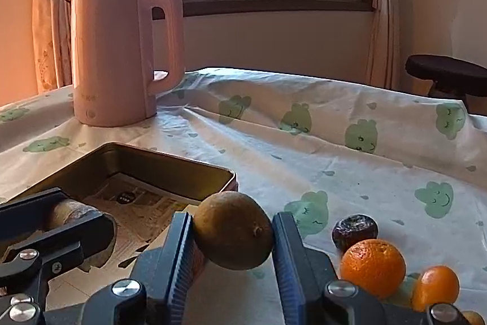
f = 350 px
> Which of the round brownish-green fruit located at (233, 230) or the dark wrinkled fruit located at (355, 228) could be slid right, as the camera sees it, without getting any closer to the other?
the dark wrinkled fruit
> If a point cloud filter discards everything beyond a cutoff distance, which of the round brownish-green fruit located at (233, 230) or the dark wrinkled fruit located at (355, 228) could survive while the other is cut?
the round brownish-green fruit
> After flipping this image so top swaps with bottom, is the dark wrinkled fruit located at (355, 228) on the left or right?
right
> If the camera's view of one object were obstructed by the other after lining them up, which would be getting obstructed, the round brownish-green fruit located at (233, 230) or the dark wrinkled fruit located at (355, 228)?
the dark wrinkled fruit
